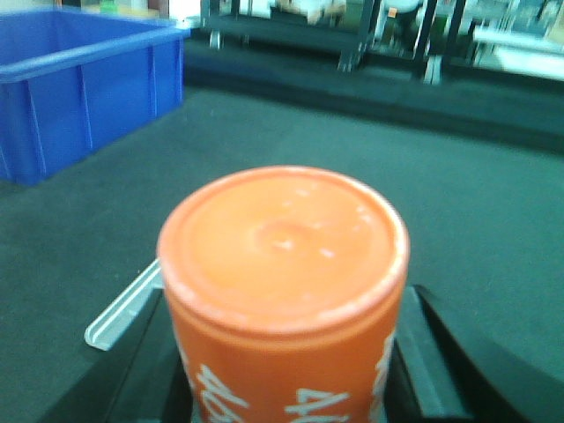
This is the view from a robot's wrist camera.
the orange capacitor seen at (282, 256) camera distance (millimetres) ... 75
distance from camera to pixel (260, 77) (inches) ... 41.7
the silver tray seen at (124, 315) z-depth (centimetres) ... 43.7
